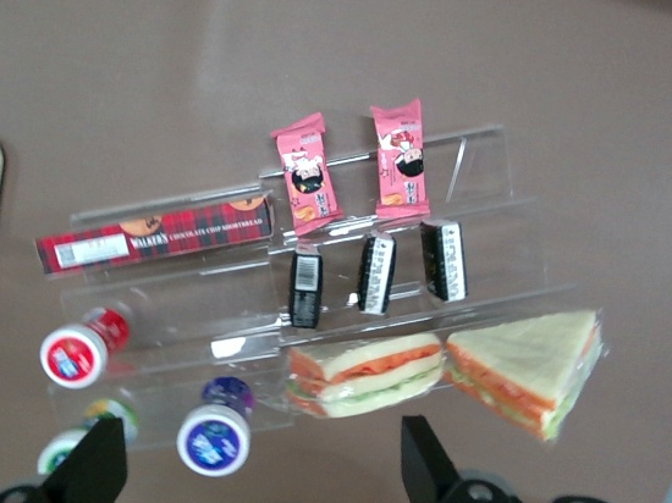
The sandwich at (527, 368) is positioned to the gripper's right.
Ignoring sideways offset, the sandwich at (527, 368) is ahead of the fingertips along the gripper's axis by 20.8 centimeters.
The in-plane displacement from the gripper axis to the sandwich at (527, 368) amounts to 18.9 centimeters right and 5.9 centimeters down.
